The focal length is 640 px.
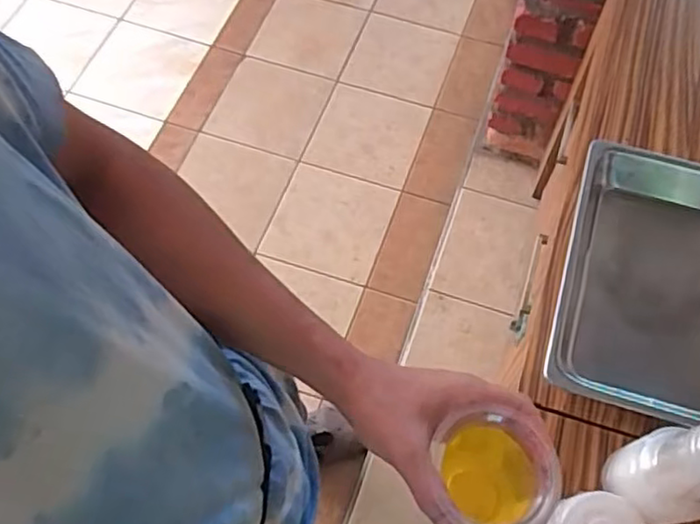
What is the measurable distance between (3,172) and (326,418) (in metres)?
1.190

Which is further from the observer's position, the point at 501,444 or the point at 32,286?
the point at 501,444

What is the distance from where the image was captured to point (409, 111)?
5.943 feet

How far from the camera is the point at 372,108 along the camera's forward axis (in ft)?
6.002

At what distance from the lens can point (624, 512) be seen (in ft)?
2.110

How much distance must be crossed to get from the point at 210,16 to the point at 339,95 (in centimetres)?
51.1

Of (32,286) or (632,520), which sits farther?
(632,520)

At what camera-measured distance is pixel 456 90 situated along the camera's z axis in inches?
71.64

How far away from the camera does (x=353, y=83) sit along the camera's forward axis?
73.46 inches

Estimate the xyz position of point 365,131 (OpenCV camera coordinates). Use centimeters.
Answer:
(4.7, -36.3, 178.7)

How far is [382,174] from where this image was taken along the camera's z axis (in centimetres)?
172.4

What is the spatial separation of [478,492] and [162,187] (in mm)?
326

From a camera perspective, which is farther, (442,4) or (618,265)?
(442,4)

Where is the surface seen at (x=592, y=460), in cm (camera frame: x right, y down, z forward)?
(29.6, 24.2, 75.6)

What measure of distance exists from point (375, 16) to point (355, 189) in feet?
2.010

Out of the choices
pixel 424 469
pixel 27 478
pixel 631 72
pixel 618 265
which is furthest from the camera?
pixel 631 72

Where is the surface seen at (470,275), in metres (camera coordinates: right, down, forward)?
(0.282, 0.032, 1.469)

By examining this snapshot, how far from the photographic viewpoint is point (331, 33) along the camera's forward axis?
1.942 m

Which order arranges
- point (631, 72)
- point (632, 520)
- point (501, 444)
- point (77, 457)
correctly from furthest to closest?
point (631, 72), point (632, 520), point (501, 444), point (77, 457)

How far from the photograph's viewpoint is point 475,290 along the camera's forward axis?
1448 mm

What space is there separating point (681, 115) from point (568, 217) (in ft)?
1.018

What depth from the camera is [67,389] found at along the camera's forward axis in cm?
28.0

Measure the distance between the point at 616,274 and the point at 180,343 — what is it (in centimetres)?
64.5
